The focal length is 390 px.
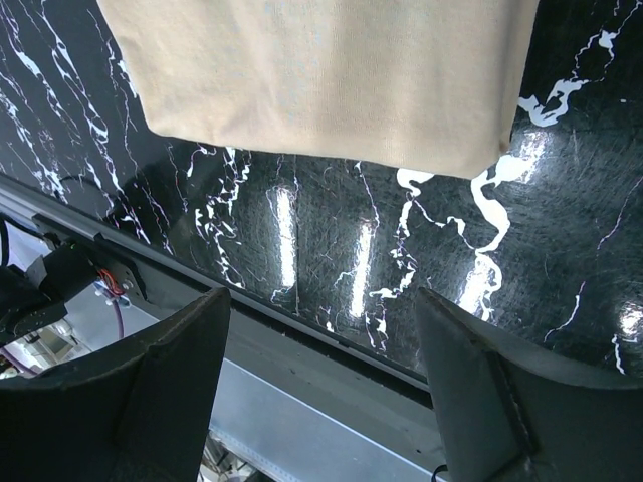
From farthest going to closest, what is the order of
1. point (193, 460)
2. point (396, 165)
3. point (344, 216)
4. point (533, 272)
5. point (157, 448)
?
1. point (344, 216)
2. point (533, 272)
3. point (396, 165)
4. point (193, 460)
5. point (157, 448)

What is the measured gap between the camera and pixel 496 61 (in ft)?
0.455

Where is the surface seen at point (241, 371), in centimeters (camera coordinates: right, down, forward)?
(-11.0, 16.5, 51.4)

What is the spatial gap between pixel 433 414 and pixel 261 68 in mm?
311

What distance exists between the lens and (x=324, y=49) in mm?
163

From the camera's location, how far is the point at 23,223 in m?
0.608

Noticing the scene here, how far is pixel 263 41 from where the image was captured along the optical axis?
0.181 m

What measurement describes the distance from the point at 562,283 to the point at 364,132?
0.441 ft

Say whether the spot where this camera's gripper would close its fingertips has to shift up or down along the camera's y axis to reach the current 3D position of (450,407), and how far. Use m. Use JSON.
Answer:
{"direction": "down", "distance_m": 0.026}

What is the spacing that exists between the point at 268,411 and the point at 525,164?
49.5 cm

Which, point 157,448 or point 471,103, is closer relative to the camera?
point 157,448

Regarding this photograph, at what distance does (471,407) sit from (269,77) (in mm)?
164

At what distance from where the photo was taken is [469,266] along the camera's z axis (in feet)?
0.767

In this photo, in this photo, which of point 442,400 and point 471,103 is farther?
point 471,103

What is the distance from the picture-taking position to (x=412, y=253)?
25.0 cm

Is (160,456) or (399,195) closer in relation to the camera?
(160,456)

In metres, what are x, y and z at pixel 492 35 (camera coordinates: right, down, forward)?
(0.057, -0.071, 0.133)

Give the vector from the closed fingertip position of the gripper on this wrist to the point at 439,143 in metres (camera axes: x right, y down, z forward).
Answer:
(0.050, -0.063, 0.017)

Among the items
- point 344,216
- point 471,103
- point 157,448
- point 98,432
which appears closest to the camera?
point 98,432

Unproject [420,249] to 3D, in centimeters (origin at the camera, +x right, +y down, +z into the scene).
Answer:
(5.9, 0.3, 24.4)

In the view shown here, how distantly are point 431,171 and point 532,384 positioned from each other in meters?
0.129

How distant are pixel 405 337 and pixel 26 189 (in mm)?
526

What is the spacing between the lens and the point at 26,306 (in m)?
0.437

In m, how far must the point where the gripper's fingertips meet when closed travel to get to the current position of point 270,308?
0.244

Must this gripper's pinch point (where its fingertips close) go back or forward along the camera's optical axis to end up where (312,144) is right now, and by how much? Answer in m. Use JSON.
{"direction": "forward", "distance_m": 0.045}

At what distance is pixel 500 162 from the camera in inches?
7.35

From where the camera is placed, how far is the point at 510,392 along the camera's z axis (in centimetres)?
7.3
